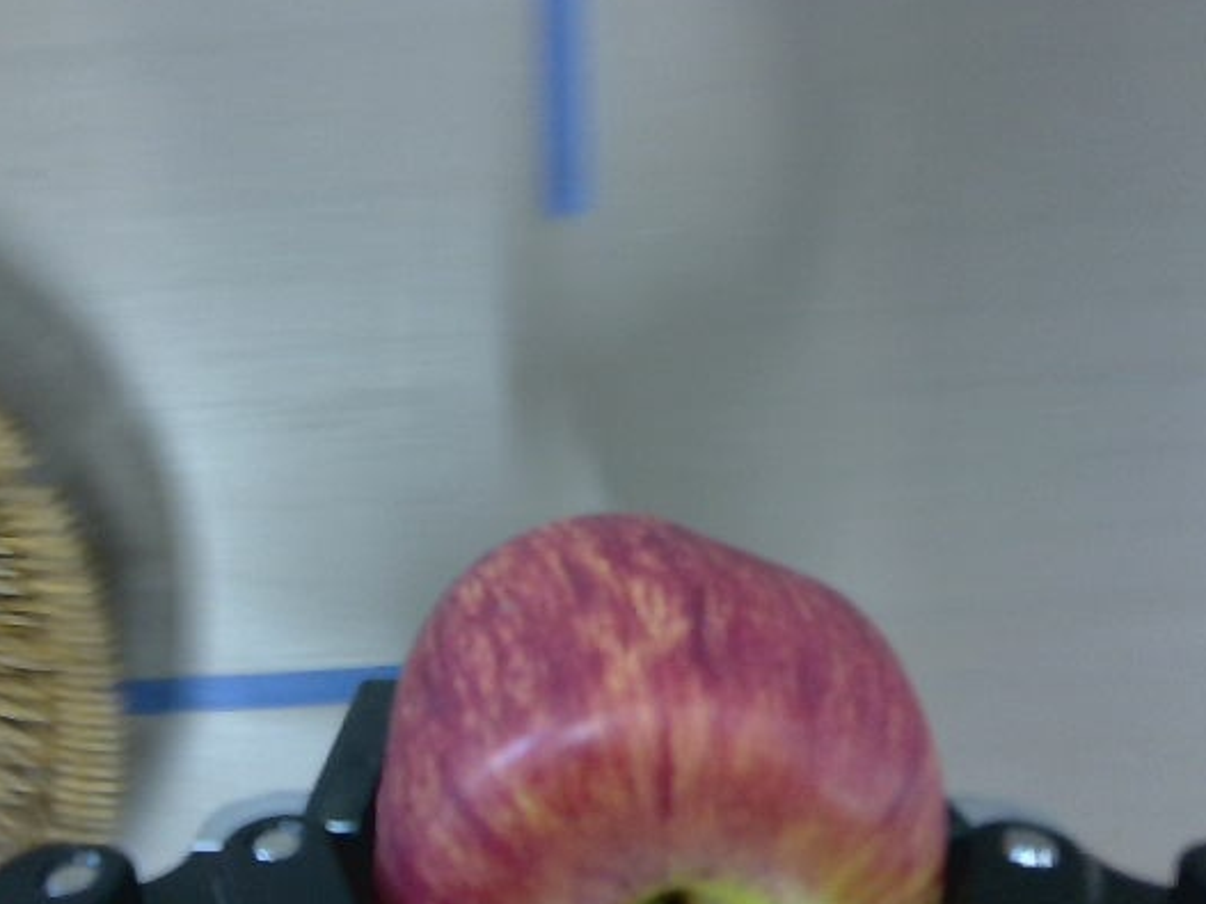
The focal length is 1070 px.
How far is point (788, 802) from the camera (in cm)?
10.4
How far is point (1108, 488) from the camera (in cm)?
28.0
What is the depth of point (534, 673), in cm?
10.8
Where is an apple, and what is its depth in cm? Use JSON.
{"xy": [660, 740], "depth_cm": 10.3}
